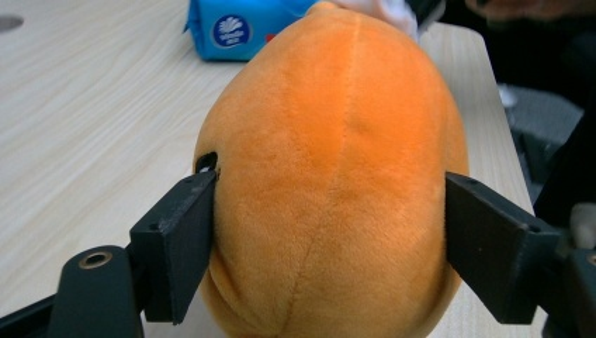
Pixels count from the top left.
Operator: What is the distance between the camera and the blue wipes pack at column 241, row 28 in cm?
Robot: 27.3
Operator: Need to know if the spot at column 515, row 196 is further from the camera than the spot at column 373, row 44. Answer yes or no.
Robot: yes
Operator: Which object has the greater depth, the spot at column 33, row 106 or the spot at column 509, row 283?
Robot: spot at column 33, row 106
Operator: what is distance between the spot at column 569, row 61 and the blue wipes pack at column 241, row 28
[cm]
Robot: 33.1
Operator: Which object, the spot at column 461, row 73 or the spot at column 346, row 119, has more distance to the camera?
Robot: spot at column 461, row 73
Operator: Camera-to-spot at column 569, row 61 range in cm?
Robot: 30.9
